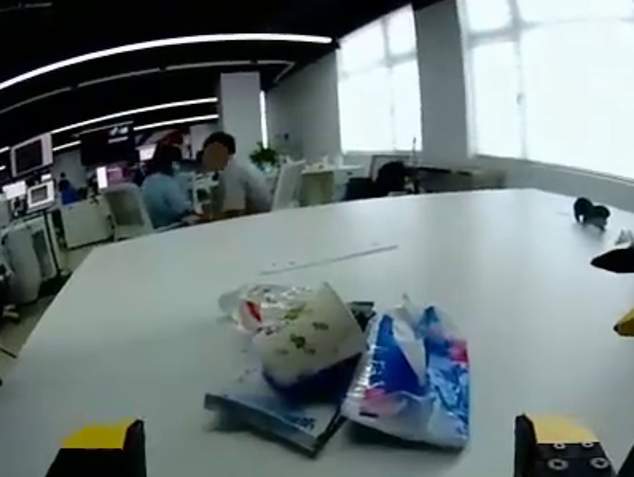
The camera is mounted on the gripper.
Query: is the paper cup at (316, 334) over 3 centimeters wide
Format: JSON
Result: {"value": true}
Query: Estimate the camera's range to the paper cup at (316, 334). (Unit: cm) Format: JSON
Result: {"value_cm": 26.1}
